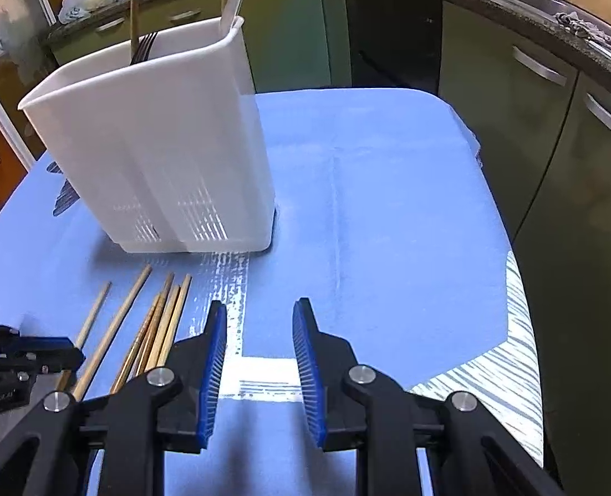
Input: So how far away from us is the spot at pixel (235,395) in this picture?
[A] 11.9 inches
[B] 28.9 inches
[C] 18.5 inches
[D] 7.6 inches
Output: D
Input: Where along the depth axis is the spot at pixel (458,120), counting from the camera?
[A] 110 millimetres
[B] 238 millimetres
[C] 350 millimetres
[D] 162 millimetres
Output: C
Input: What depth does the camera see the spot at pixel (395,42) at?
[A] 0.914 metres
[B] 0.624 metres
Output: A
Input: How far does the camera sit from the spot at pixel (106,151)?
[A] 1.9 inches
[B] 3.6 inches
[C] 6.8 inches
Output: C
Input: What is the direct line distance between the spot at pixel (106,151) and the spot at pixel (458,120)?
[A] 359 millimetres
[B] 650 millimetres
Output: A
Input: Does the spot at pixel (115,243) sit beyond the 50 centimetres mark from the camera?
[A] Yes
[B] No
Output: B
